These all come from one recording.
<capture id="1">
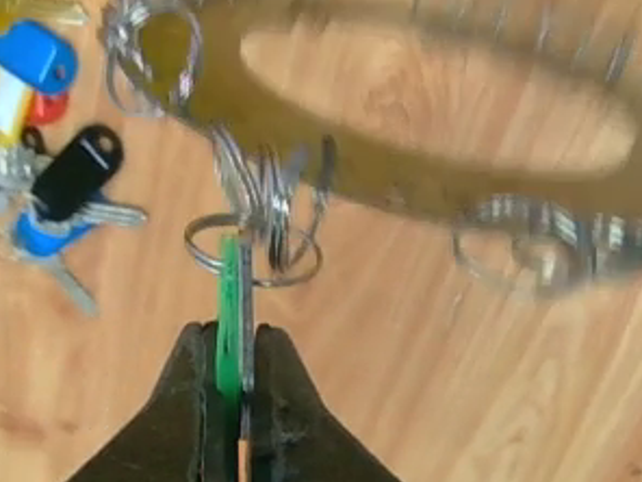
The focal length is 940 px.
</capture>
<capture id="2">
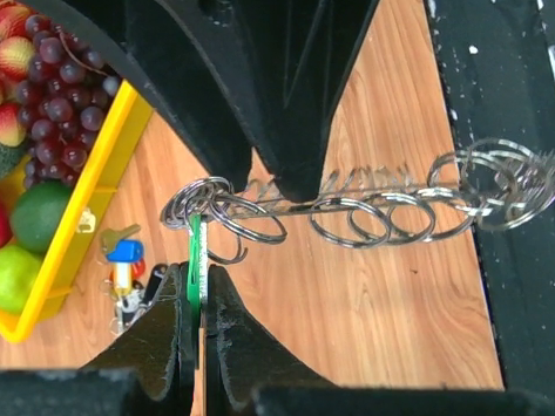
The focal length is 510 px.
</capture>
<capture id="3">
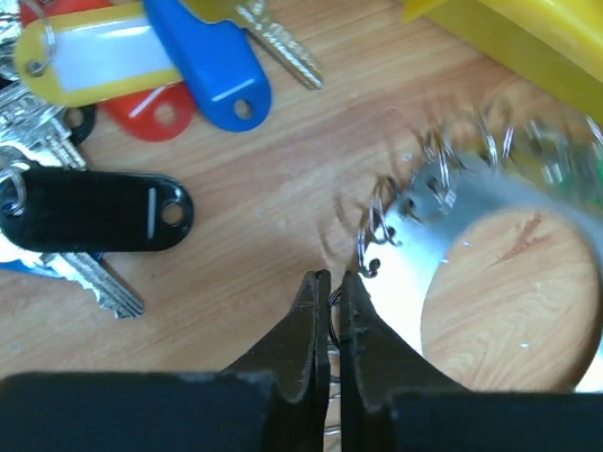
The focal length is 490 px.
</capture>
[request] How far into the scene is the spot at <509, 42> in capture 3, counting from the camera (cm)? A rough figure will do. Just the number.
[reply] 14
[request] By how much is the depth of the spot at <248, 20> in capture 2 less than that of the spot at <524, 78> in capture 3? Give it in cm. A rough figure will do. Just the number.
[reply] 4
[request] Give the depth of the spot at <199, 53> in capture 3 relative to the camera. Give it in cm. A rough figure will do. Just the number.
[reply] 13
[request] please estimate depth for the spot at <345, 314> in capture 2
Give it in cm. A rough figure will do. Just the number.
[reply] 41
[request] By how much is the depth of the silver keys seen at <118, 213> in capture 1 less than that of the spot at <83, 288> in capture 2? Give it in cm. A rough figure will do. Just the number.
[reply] 15
